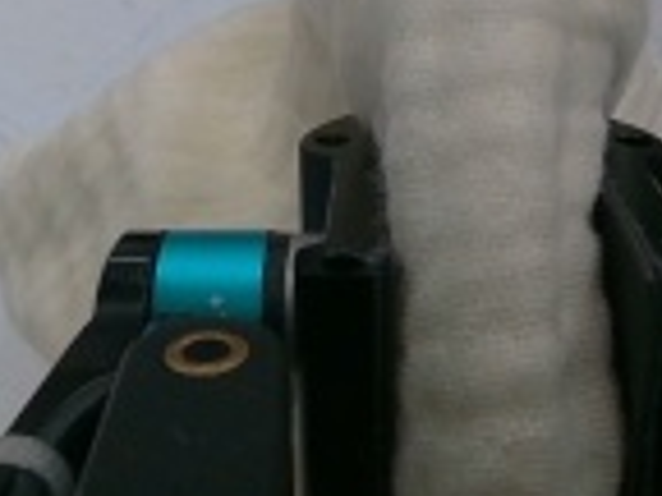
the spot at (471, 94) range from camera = 93 millimeters
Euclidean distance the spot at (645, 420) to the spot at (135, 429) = 41 millimeters
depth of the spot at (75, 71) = 277 millimeters
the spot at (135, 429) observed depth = 65 millimeters
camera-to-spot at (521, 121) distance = 92 millimeters
